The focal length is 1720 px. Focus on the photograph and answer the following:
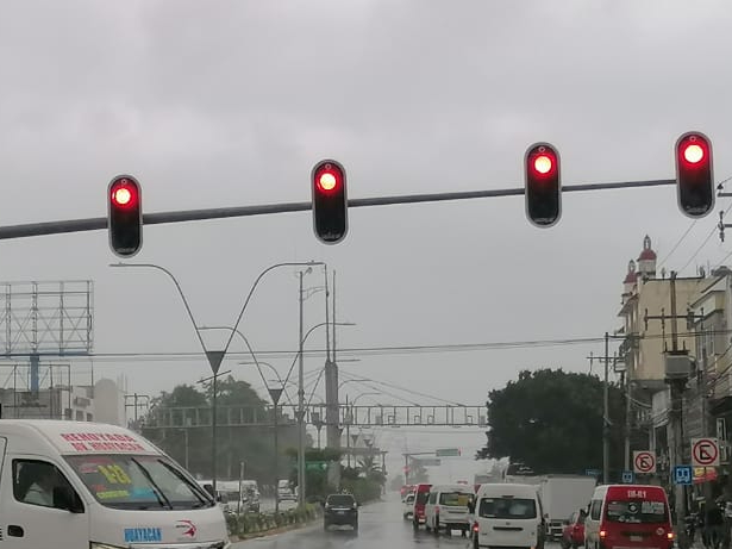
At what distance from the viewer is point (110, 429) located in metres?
19.6

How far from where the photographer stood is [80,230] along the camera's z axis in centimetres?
2339

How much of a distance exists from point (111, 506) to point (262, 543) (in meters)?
41.0

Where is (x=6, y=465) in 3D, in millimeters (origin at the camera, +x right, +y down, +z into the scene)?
(-3889, 2064, 18390)

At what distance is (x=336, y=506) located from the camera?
7672 centimetres

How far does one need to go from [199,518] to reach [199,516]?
51mm

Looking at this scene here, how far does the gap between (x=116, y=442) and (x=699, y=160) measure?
7.30 meters

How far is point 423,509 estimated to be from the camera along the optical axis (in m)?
76.6

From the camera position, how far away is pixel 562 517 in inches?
2738

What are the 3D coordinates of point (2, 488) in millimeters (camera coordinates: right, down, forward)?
(-3908, 2310, 18290)

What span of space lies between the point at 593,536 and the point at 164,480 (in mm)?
25935

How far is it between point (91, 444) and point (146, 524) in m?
1.44

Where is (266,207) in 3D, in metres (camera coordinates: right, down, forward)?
(-1.29, -0.86, 22.22)

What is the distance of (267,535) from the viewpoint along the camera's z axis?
70.0 m

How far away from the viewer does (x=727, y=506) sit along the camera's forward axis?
48814 mm

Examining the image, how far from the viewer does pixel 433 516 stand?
69.8 meters

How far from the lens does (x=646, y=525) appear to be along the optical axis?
41.8 metres
